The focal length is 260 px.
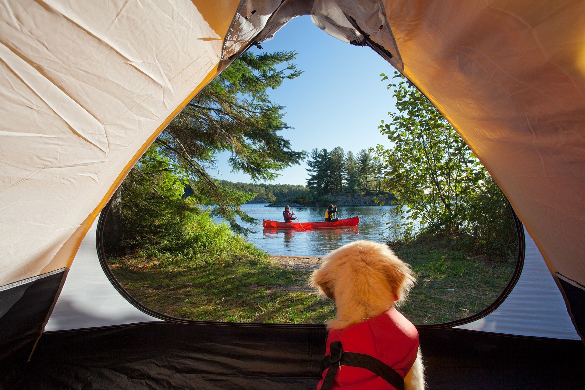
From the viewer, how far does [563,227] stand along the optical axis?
1.26 metres

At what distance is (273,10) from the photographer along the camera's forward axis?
1.39m

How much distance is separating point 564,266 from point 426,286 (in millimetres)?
2192

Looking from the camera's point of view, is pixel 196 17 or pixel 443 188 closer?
pixel 196 17

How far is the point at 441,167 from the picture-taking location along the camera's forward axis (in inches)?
184

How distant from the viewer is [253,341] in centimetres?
207

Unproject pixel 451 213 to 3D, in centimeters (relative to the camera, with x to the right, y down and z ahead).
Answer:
(301, 34, 489)

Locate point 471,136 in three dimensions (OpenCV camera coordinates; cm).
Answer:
(110, -36, 158)

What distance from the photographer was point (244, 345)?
2064 mm

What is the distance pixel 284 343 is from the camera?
204cm

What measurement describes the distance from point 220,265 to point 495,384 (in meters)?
4.72

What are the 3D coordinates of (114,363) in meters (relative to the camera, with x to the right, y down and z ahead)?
(-1.35, 1.27, 1.95)

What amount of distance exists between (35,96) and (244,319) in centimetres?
264

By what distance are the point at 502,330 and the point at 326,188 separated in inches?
1646

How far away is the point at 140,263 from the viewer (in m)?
5.12

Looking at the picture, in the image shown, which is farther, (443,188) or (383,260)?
(443,188)

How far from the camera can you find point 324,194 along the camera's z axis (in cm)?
4219

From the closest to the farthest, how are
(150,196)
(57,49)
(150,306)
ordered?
1. (57,49)
2. (150,306)
3. (150,196)

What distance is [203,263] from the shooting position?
18.2 feet

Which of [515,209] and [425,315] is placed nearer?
[515,209]

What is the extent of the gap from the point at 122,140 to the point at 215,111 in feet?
13.5

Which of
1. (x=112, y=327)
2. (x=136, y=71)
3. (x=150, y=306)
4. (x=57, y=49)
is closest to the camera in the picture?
(x=57, y=49)

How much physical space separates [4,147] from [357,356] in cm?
158
